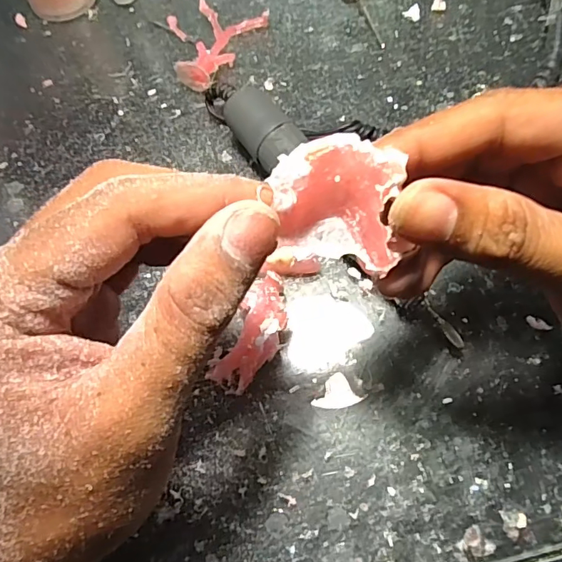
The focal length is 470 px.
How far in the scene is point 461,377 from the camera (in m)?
0.211

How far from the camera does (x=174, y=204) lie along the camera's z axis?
0.406 ft

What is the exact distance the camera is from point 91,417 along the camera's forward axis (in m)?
0.117

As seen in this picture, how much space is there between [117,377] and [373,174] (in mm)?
85

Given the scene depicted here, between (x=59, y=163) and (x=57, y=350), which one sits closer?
(x=57, y=350)

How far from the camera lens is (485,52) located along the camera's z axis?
0.956 ft

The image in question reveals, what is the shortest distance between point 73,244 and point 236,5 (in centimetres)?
28.1

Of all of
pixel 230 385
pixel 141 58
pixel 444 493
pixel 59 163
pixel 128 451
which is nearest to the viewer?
pixel 128 451

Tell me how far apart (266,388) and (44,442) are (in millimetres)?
115

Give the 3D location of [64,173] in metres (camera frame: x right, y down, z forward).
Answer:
(-0.124, -0.061, 0.286)

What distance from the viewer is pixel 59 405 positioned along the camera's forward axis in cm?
11.9

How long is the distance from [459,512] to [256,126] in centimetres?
20.5

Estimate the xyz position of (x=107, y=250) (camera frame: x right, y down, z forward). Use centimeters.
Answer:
(-4.2, -0.7, 12.1)

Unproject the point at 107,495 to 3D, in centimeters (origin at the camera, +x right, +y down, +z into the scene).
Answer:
(-4.4, 5.5, 12.2)

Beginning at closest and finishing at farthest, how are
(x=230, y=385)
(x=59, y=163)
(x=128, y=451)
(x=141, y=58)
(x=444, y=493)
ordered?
(x=128, y=451)
(x=444, y=493)
(x=230, y=385)
(x=59, y=163)
(x=141, y=58)

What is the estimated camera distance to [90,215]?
11.9 centimetres

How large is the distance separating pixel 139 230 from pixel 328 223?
53 millimetres

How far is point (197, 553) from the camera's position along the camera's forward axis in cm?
19.4

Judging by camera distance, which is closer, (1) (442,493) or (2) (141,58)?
(1) (442,493)

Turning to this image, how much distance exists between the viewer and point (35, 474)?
4.60 inches

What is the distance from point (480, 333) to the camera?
21.8cm

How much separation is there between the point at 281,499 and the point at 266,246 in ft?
0.409

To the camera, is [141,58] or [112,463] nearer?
[112,463]
